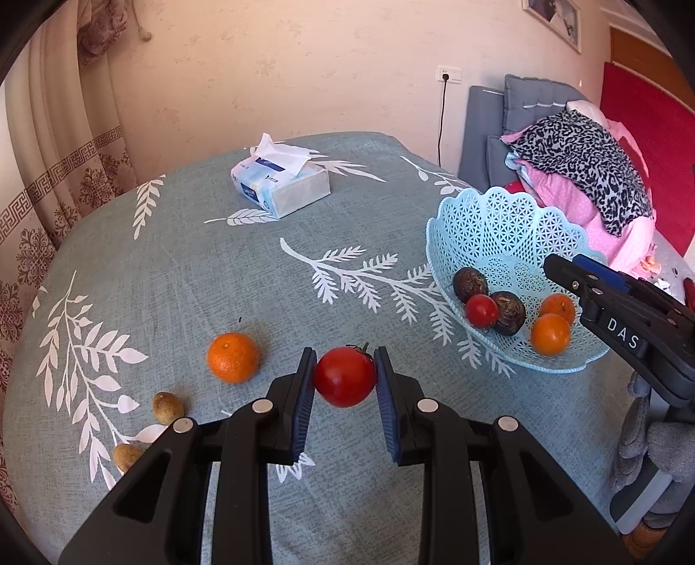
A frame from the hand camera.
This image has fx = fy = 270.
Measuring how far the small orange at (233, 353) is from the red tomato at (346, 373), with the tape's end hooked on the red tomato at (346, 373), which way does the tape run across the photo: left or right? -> left
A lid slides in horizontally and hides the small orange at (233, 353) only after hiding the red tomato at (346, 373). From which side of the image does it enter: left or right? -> right
